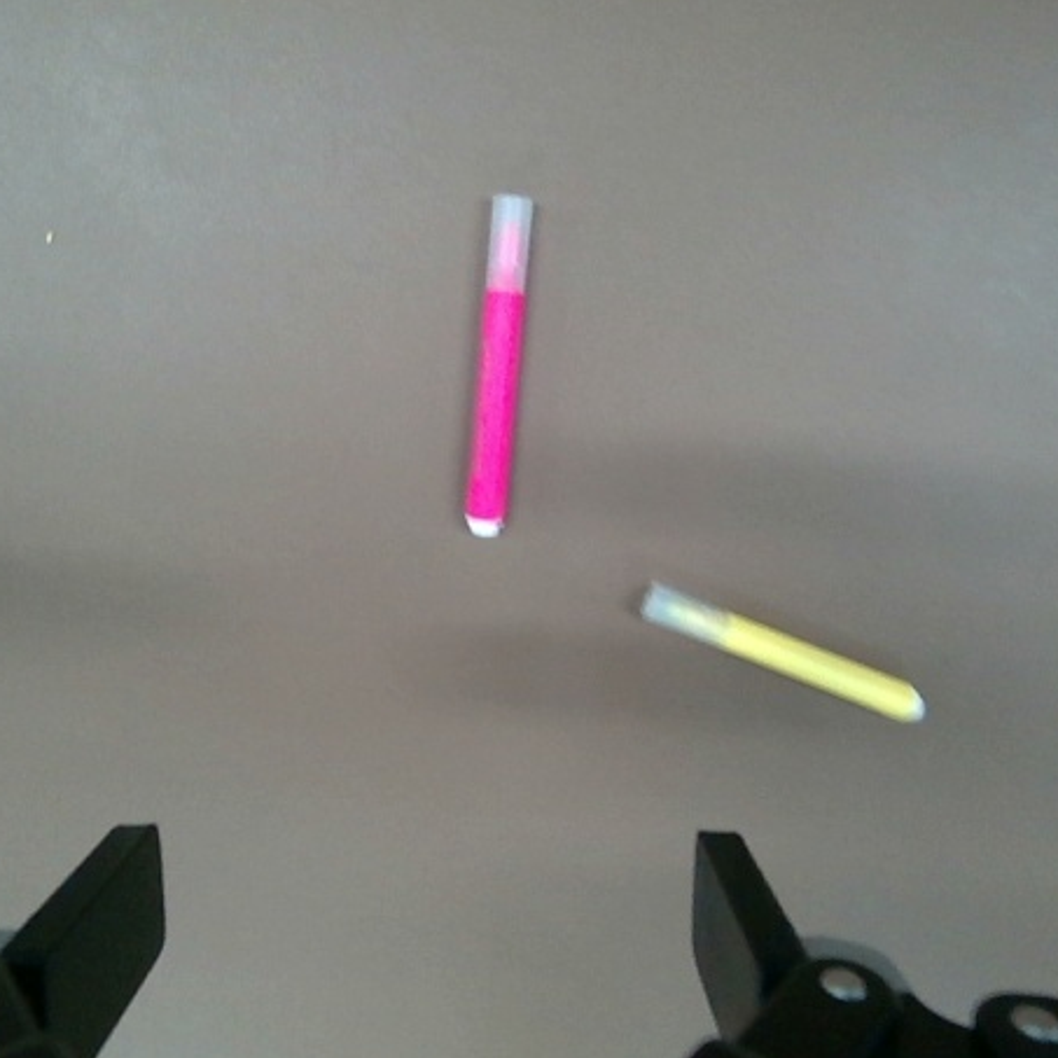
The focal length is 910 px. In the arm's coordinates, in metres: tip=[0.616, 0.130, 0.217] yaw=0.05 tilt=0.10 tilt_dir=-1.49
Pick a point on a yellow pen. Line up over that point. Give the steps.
Yellow pen: pixel (666, 608)
Spot straight below the gripper: (465, 548)
Error right in the picture ≈ 0.086 m
Error up in the picture ≈ -0.028 m
Picture right, in the arm's axes = (cos(yaw), sin(yaw)) = (cos(0.05), sin(0.05)) = (0.999, 0.050)
Picture up, in the arm's axes = (-sin(yaw), cos(yaw)) = (-0.050, 0.999)
Move = error right · picture right + error up · picture up = 0.086 · (0.999, 0.050) + (-0.028) · (-0.050, 0.999) = (0.087, -0.024) m
New position = tip + move = (0.616, 0.130) + (0.087, -0.024) = (0.703, 0.106) m
Length of the move = √(0.087² + (-0.024)²) = 0.090 m
Lined up already (within 0.02 m)? 0.090 ≥ 0.02, so no
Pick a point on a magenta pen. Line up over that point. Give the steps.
Magenta pen: pixel (489, 472)
Spot straight below the gripper: (465, 548)
Error right in the picture ≈ 0.010 m
Error up in the picture ≈ 0.034 m
Picture right, in the arm's axes = (cos(yaw), sin(yaw)) = (cos(0.05), sin(0.05)) = (0.999, 0.050)
Picture up, in the arm's axes = (-sin(yaw), cos(yaw)) = (-0.050, 0.999)
Move = error right · picture right + error up · picture up = 0.010 · (0.999, 0.050) + 0.034 · (-0.050, 0.999) = (0.008, 0.034) m
New position = tip + move = (0.616, 0.130) + (0.008, 0.034) = (0.624, 0.164) m
Length of the move = √(0.008² + 0.034²) = 0.035 m
Lined up already (within 0.02 m)? 0.035 ≥ 0.02, so no
